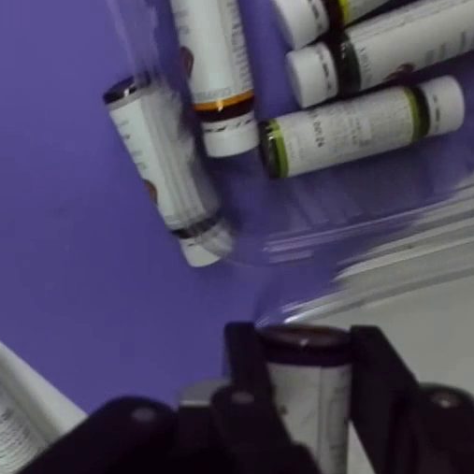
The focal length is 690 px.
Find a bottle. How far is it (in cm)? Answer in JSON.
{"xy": [447, 24], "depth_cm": 24.8}
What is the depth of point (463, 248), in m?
0.313
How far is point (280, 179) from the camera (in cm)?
28.9
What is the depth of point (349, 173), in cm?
29.1
